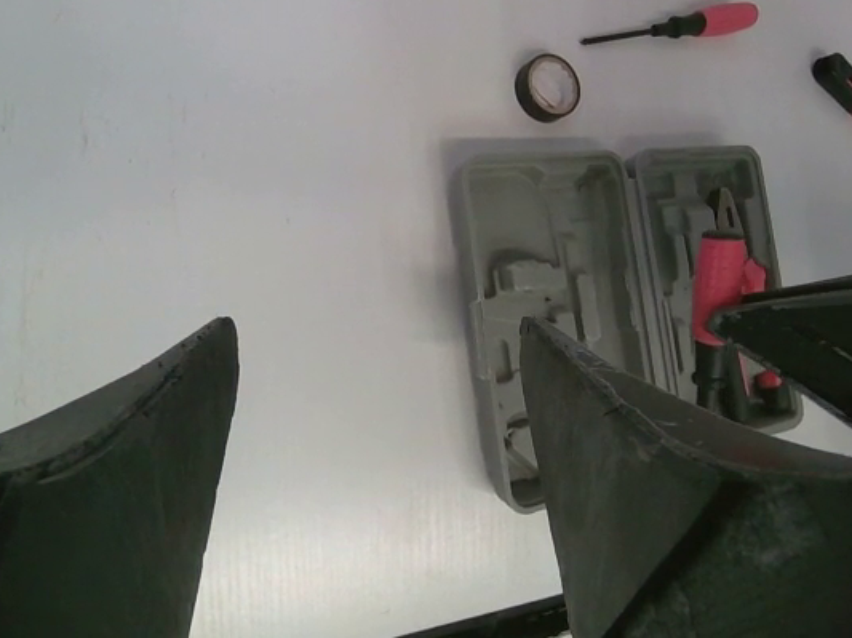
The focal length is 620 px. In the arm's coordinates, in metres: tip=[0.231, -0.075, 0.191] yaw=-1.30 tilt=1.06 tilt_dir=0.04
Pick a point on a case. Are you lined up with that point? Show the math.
Case: at (576, 239)
Where the gripper would land, going straight down: (247, 339)
Gap right in the image ≈ 0.204 m
Gap up in the image ≈ 0.062 m
Image right, in the arm's axes = (cos(yaw), sin(yaw)) = (cos(-1.30), sin(-1.30)) = (0.267, -0.964)
Image up, in the arm's axes = (-sin(yaw), cos(yaw)) = (0.964, 0.267)
Move = gap right × image right + gap up × image up = 0.204 × (0.267, -0.964) + 0.062 × (0.964, 0.267) = (0.114, -0.180) m
Goal = tip + move = (0.231, -0.075) + (0.114, -0.180) = (0.345, -0.255) m
Distance to move = √(0.114² + (-0.180)²) = 0.213 m
Lined up (within 0.02 m)? 0.213 ≥ 0.02, so no
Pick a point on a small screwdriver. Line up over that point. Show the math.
Small screwdriver: at (724, 18)
Where the gripper would land, going straight down: (247, 339)
Gap right in the image ≈ 0.338 m
Gap up in the image ≈ 0.231 m
Image right, in the arm's axes = (cos(yaw), sin(yaw)) = (cos(-1.30), sin(-1.30)) = (0.267, -0.964)
Image up, in the arm's axes = (-sin(yaw), cos(yaw)) = (0.964, 0.267)
Move = gap right × image right + gap up × image up = 0.338 × (0.267, -0.964) + 0.231 × (0.964, 0.267) = (0.313, -0.264) m
Goal = tip + move = (0.231, -0.075) + (0.313, -0.264) = (0.544, -0.339) m
Distance to move = √(0.313² + (-0.264)²) = 0.409 m
Already lined up (within 0.02 m)? 0.409 ≥ 0.02, so no
